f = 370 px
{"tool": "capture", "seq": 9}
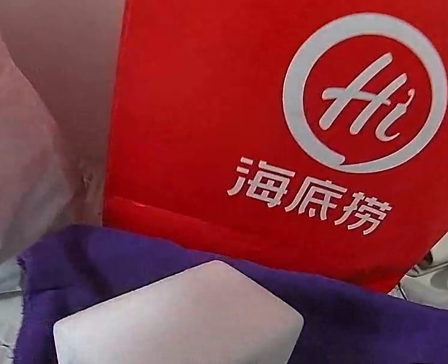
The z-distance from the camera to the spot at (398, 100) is 16.1 centimetres.
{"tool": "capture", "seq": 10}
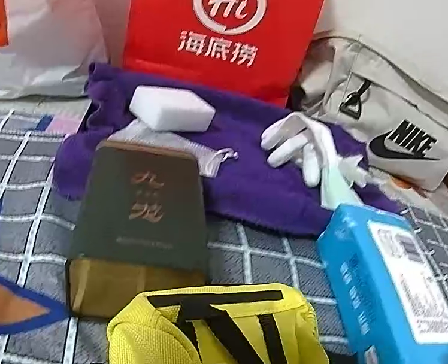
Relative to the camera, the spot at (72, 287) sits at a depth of 18.8 centimetres.
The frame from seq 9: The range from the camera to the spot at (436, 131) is 16.9 centimetres.
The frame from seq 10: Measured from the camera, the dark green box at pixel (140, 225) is 20.2 centimetres away.
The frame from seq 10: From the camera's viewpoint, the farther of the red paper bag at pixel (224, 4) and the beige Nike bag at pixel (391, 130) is the beige Nike bag.
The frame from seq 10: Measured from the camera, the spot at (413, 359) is 20.0 centimetres away.
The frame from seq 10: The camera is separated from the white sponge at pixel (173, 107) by 37.7 centimetres.
